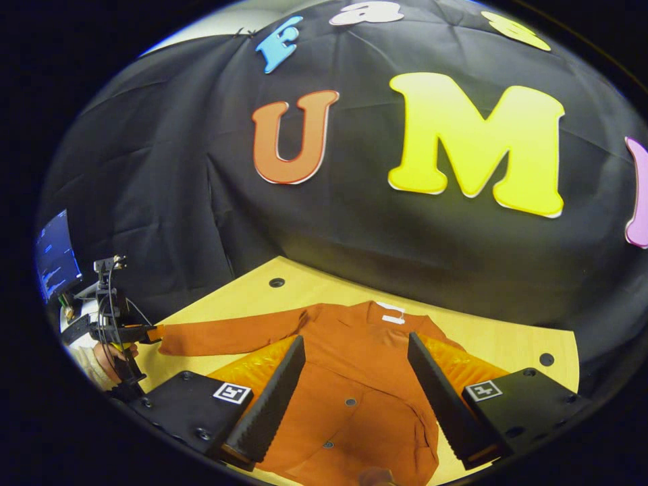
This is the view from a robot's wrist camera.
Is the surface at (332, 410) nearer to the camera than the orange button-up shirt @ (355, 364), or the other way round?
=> the surface at (332, 410)
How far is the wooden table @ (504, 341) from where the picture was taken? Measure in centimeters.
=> around 36.0 centimeters
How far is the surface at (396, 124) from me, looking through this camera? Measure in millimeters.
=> around 359 millimeters
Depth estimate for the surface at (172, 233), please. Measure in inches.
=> around 29.6 inches
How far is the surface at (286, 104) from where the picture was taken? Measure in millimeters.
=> around 489 millimeters
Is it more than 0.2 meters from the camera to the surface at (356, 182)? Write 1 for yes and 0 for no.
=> 1
